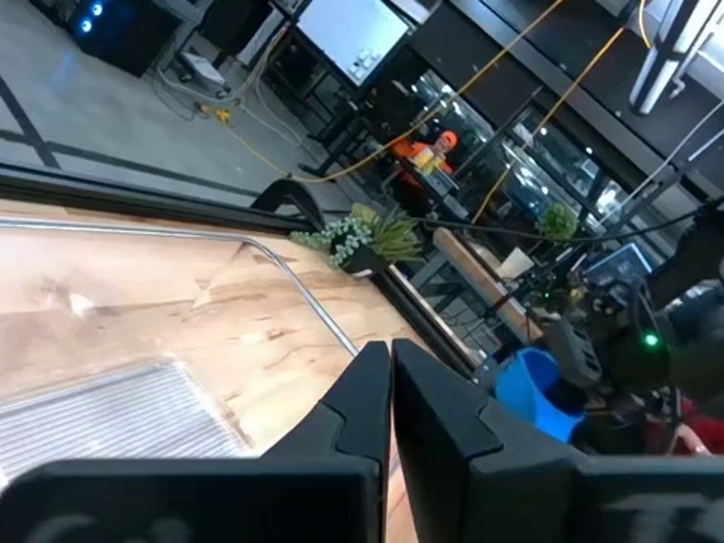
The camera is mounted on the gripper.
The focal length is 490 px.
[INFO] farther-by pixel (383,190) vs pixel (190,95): 90 cm.
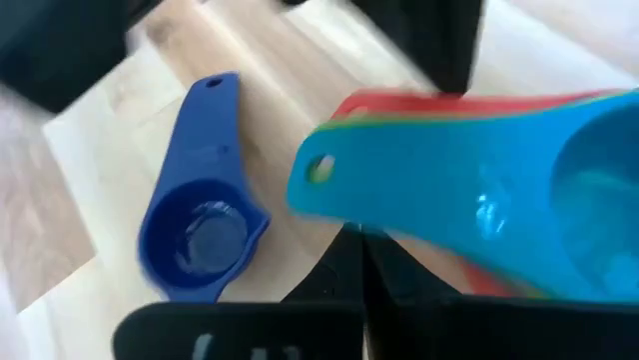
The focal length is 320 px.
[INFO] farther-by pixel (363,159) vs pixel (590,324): 7 cm.
